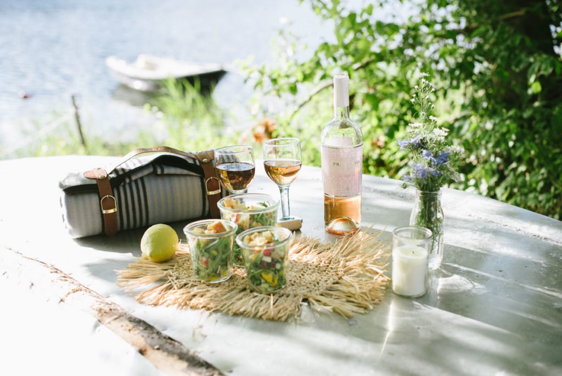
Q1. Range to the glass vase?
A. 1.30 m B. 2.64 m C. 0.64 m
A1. A

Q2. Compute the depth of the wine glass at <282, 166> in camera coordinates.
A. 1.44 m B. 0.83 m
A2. A

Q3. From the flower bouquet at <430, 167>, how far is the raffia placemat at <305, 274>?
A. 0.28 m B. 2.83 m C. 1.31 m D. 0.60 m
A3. A

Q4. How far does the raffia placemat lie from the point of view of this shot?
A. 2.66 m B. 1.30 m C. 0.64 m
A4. B

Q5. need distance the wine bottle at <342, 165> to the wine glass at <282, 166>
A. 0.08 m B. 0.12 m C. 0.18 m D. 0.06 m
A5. B

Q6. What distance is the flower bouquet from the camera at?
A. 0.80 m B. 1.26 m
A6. B

